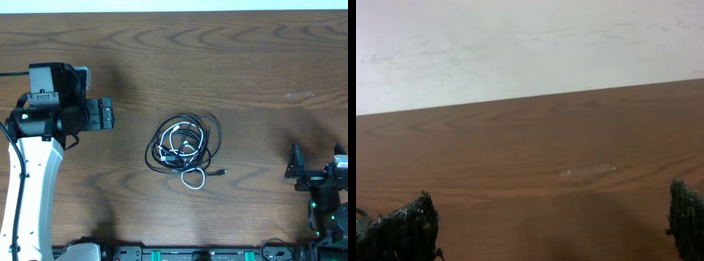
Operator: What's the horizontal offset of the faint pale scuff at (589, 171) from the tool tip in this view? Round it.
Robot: 6 cm to the right.
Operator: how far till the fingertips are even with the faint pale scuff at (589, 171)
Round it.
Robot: 22 cm.
